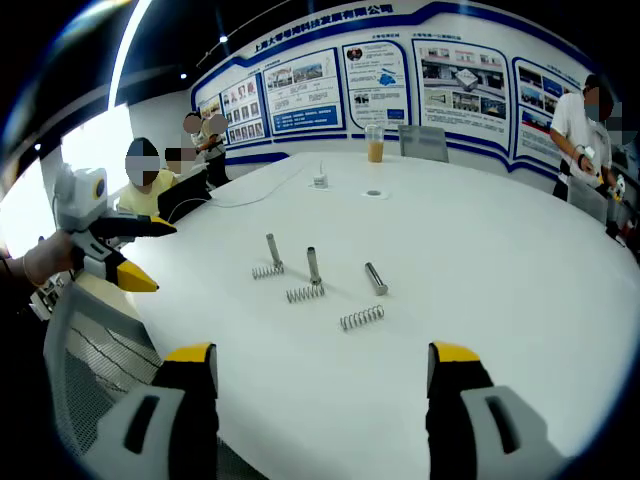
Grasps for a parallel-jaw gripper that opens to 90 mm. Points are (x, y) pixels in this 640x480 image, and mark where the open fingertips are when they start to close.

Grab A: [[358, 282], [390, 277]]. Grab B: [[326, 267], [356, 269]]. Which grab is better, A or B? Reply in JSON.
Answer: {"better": "A", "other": "misses"}

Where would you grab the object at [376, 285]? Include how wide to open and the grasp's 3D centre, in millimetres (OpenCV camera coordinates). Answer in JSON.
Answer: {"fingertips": [[363, 282], [384, 276]], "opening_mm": 32, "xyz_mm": [72, 46, 292]}

